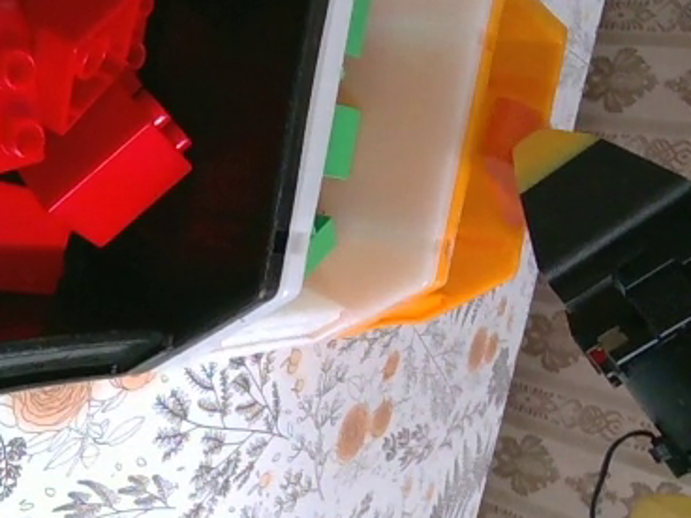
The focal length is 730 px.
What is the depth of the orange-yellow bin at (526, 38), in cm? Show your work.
Real size ≈ 17.0 cm
Edge pixels: (430, 318), (549, 12)
Apparent size = √((549 − 430)² + (318 − 12)²) = 328 px
Depth = focal length × real size ÷ apparent size = 730 × 17.0 ÷ 328 = 37.8 cm
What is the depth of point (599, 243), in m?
0.267
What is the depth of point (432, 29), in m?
0.301
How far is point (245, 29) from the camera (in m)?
0.211
